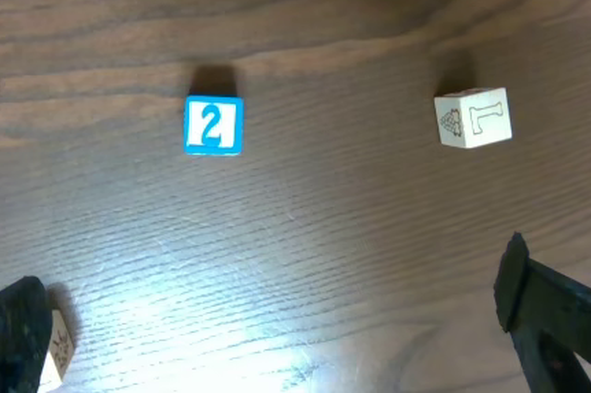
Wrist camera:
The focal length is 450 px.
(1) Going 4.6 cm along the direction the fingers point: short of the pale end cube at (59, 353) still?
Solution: yes
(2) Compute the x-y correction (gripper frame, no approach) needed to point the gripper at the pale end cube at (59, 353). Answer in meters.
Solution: left by 0.113 m; down by 0.135 m
